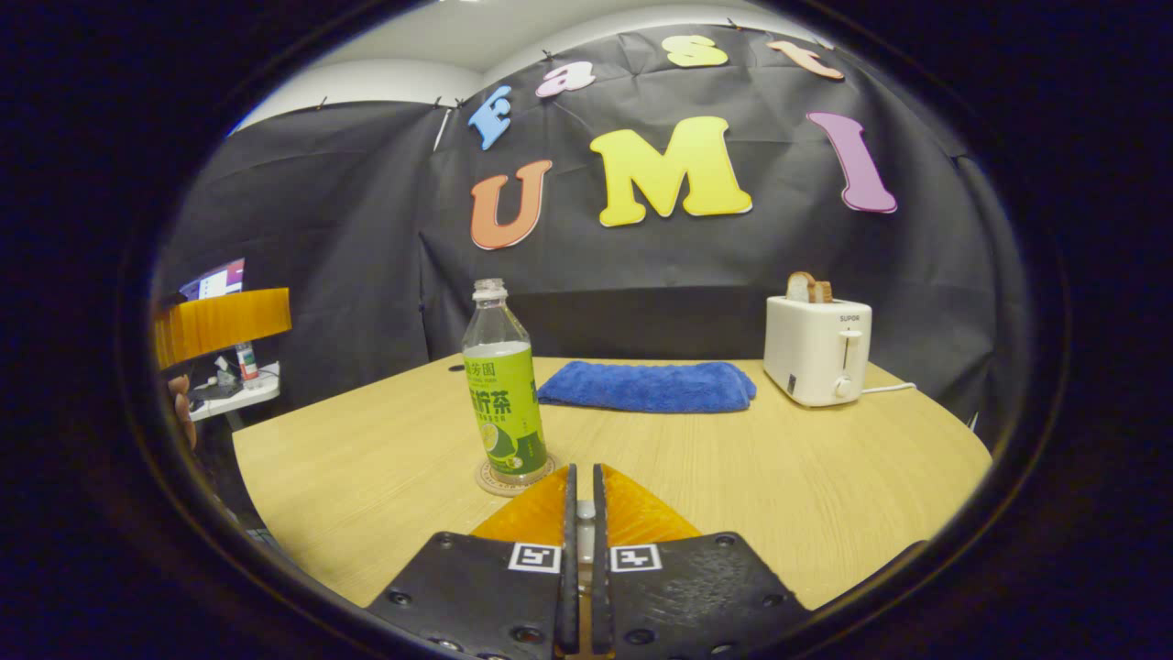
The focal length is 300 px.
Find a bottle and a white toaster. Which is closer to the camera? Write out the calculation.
Bottle: pixel (495, 346), depth ≈ 23.0 cm
White toaster: pixel (816, 331), depth ≈ 33.6 cm
Depths: 23.0 < 33.6
Closer: bottle
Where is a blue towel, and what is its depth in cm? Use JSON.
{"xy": [698, 388], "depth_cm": 48.4}
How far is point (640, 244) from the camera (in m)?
0.67
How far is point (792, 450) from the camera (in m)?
0.27
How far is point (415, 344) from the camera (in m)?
1.10
